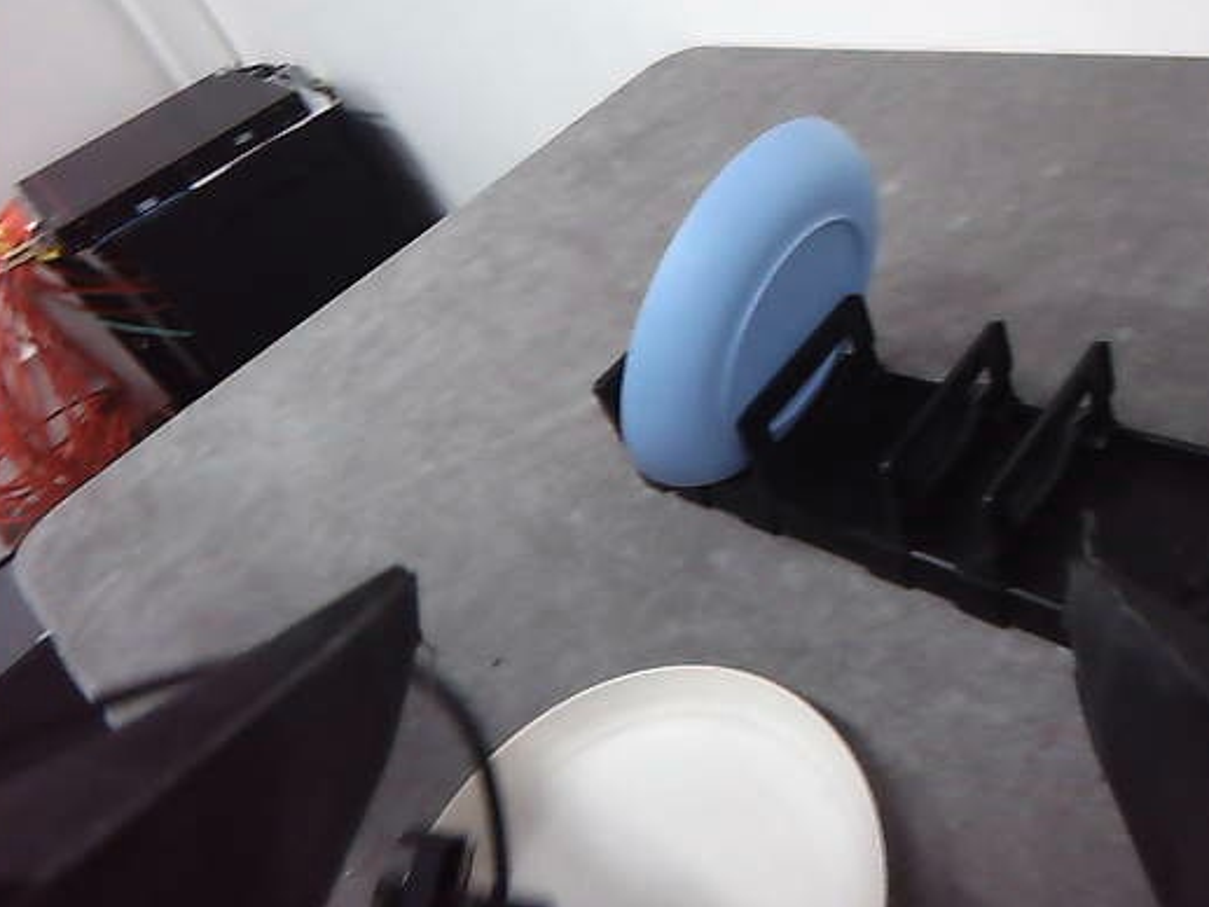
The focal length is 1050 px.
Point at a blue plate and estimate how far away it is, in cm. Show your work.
Location: (775, 241)
Edge pixels: (634, 458), (853, 141)
Size in the image = √((853 − 634)² + (458 − 141)²) = 385 px
True size ≈ 18.4 cm
Depth = focal length × true size ÷ size in the image = 1050 × 18.4 ÷ 385 = 50.2 cm
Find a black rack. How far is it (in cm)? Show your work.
Location: (962, 489)
Edge pixels: (960, 606), (1009, 344)
Size in the image = √((1009 − 960)² + (606 − 344)²) = 267 px
True size ≈ 13.0 cm
Depth = focal length × true size ÷ size in the image = 1050 × 13.0 ÷ 267 = 51.1 cm
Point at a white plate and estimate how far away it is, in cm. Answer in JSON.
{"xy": [669, 786], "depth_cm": 45.2}
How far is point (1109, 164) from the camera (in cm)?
70.1
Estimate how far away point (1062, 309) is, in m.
0.607
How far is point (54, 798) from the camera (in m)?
0.076
